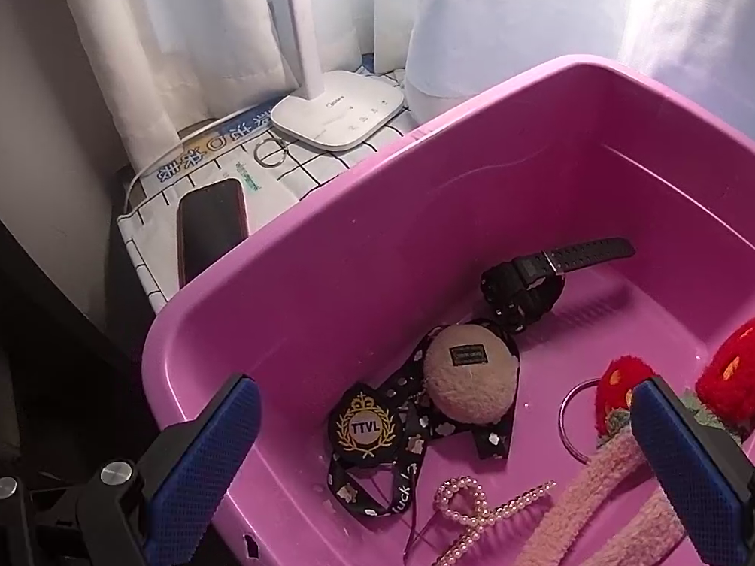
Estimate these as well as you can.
Would the black wristwatch have to move rightward in the picture to reach its centre?
no
Wiping the photo from its left edge toward its right edge, which gets reached sooner, the white desk lamp or the black wristwatch?
the white desk lamp
If the camera fired its flash, would the white desk lamp catch more of that light than the round beige plush puff?
no
Scanning the image column by column from right to left, which do you reach first, the round beige plush puff or the white desk lamp?
the round beige plush puff
With only the camera's flash as light, would the black wristwatch receive more flash light than the white desk lamp?
yes
